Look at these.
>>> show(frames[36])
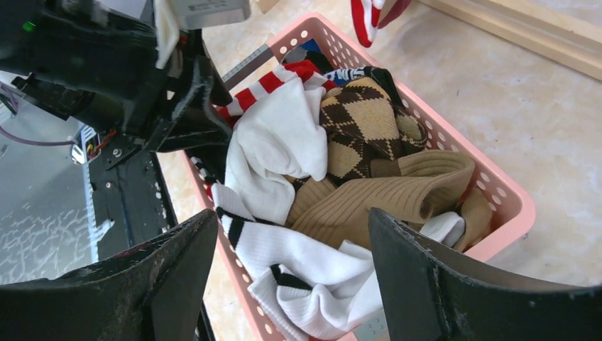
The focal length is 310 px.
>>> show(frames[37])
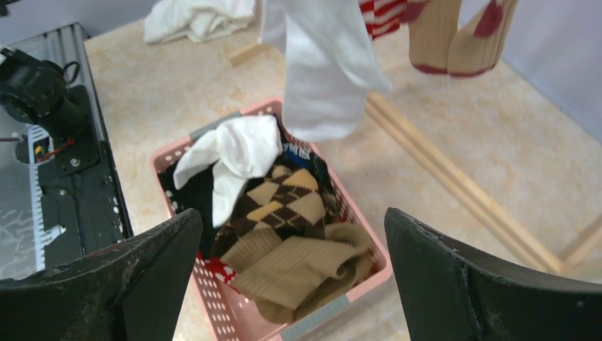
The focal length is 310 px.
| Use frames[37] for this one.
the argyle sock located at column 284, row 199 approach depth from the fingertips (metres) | 0.126 |
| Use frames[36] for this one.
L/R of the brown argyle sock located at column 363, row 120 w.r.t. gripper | right |
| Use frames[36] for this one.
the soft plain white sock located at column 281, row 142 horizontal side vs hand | left |
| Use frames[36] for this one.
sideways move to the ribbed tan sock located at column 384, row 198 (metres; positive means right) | 0.064 |
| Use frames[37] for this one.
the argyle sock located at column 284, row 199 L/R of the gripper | left |
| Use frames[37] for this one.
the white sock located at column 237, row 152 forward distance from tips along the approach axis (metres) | 0.190 |
